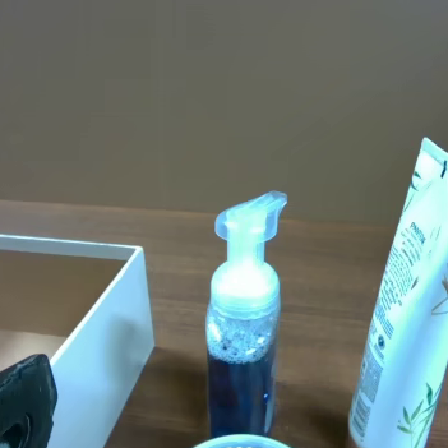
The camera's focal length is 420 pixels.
Input: Left or right: where is the bottle located at column 244, row 304 relative to the jaws?
Output: left
Input: The bottle located at column 244, row 304 — how far ahead of the fingertips along the approach axis? [millimeters]
Output: 129 mm
